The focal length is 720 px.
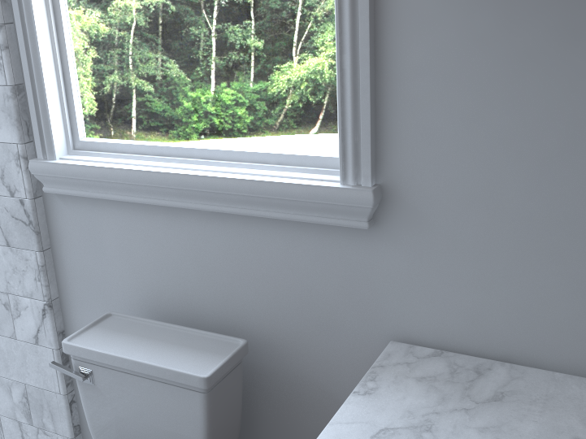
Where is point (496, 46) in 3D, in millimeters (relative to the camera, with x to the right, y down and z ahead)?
(381, -325, 1383)

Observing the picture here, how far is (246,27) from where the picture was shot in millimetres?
13426

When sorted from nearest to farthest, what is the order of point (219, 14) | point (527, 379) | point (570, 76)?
point (570, 76) → point (527, 379) → point (219, 14)

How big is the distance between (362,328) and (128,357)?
1.84 ft

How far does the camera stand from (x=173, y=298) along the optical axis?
1950 millimetres

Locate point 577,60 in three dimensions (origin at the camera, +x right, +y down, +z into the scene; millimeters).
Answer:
(510, -285, 1329)

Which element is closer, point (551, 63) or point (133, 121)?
point (551, 63)

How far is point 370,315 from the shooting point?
5.53ft

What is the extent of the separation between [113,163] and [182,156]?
7.7 inches

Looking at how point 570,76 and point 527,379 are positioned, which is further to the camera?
point 527,379

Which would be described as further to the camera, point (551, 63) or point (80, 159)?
point (80, 159)

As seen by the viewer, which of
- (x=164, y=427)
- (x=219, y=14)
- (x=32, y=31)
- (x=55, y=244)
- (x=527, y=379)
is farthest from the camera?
(x=219, y=14)

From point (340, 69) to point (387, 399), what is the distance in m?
0.68

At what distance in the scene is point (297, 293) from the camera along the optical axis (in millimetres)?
1761

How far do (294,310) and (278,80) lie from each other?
1210 centimetres

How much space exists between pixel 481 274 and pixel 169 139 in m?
12.6

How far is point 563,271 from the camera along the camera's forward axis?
1.46 meters

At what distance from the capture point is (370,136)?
5.00 ft

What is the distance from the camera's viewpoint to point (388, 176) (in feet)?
5.12

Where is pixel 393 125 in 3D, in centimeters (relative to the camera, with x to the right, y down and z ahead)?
(21, -20, 152)

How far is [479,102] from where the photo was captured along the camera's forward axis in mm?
1427

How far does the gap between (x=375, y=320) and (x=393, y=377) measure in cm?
20

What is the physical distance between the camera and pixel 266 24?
13411 millimetres
